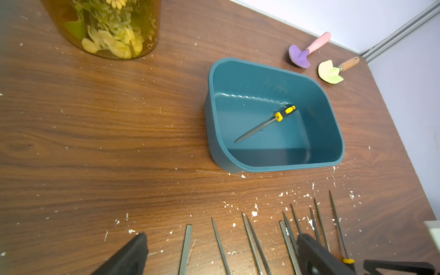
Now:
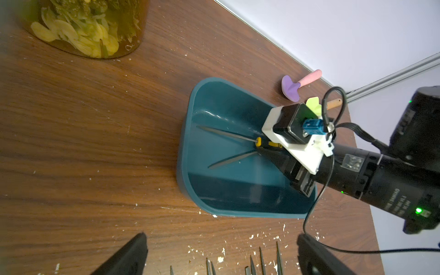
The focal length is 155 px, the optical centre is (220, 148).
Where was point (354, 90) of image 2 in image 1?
[372, 47]
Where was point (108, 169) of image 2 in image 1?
[150, 142]
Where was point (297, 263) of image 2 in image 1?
[332, 219]
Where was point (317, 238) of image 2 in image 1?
[352, 198]
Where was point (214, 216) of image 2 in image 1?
[243, 176]
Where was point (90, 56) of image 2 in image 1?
[123, 58]
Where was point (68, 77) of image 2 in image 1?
[111, 76]
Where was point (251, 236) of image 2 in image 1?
[281, 194]
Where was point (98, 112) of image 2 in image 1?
[135, 100]
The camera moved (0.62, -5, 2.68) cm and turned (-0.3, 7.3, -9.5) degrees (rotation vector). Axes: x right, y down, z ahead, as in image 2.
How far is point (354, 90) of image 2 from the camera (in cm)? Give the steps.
In image 1: (372, 47)
Lens distortion: small, but non-square pixels can throw off triangulation
Depth by eye ≈ 67.2 cm
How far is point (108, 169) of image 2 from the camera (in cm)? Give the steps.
In image 1: (150, 142)
Lens distortion: small
Corrected for the turn = (150, 142) rotated by (0.3, -7.3, 9.5) degrees = (127, 127)
Disparity in y = 127 − 169 = -42 px
Pixels from centre = 127 − 148 = -21 px
Depth = (focal length × move down − pixels from centre × move ahead) ÷ disparity = (155 × (-5) − (-21) × 2.68) ÷ (-42) = (-775 − (-56.28)) ÷ (-42) = -718.72 ÷ (-42) = 17.1 cm
